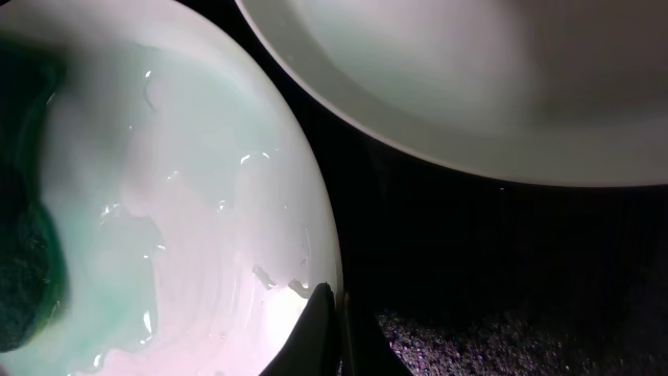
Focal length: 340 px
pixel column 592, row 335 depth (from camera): 0.092 m.
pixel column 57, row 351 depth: 0.135 m.
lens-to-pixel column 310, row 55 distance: 0.093 m.
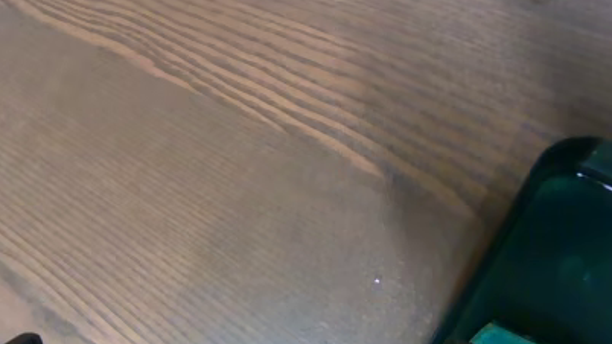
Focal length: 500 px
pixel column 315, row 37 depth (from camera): 0.363 m.
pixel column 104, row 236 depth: 0.342 m.
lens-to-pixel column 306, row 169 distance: 0.332 m.
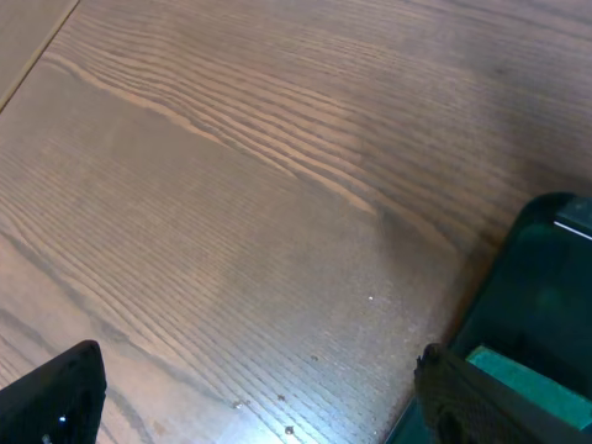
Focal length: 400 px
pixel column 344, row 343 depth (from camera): 0.295 m.
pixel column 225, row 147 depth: 0.367 m.
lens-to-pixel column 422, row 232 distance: 0.307 m.
